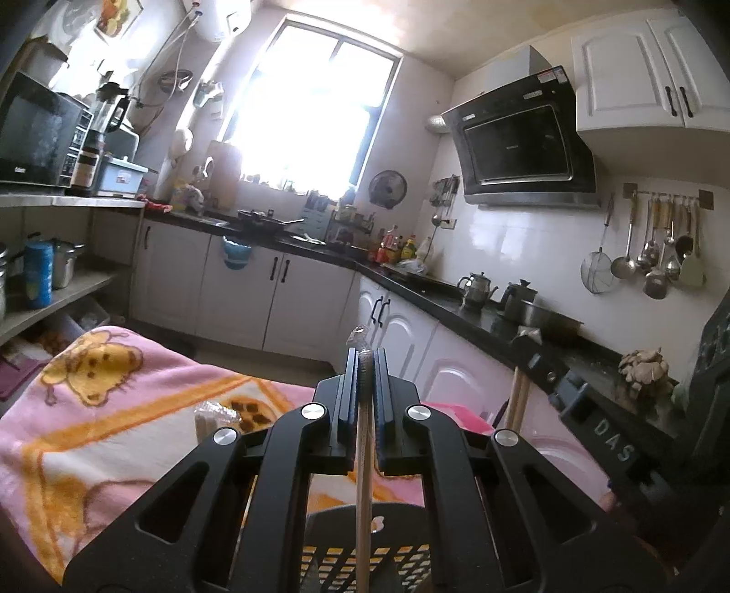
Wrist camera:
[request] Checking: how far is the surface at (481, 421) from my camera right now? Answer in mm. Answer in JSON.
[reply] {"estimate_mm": 521}
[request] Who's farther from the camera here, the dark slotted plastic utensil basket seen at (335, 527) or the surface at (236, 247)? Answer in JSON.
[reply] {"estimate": "surface at (236, 247)"}
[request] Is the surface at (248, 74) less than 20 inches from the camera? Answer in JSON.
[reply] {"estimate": false}
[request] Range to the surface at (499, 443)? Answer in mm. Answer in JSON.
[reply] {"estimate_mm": 63}
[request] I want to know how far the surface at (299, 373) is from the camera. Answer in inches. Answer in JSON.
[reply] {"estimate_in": 59.2}
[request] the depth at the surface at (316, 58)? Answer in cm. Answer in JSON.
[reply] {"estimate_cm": 176.1}
